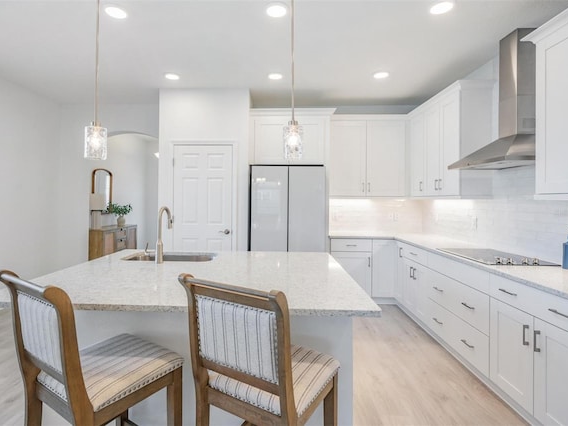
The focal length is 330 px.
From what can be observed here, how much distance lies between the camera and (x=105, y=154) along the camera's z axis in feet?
6.87

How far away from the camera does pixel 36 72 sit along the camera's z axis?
3478mm

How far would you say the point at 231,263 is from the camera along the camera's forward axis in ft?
7.09

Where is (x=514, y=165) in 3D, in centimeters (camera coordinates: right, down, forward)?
(195, -40, 286)

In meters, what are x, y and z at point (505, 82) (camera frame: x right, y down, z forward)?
(1.80, -1.06, 2.75)

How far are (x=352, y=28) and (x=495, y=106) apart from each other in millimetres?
1717

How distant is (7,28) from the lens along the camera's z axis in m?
2.58

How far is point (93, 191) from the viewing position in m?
5.36

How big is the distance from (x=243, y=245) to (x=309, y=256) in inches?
65.2

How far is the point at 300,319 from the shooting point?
154 cm

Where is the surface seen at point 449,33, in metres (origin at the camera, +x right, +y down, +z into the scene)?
(1.34, -1.46, 2.73)

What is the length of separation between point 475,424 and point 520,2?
2.77 m

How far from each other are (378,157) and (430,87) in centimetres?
100

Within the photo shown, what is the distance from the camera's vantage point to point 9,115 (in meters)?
3.75

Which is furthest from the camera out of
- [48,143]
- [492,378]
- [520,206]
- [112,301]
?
[48,143]

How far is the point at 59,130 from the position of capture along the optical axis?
181 inches

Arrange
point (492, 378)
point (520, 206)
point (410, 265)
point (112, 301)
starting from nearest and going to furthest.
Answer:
point (112, 301) → point (492, 378) → point (520, 206) → point (410, 265)

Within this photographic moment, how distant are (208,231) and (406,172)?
2681 mm

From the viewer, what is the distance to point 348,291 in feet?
4.94

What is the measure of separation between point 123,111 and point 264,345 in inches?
183

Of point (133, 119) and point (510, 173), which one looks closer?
point (510, 173)

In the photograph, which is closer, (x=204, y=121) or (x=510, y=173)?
(x=510, y=173)

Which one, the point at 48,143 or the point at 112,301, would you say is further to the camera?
the point at 48,143
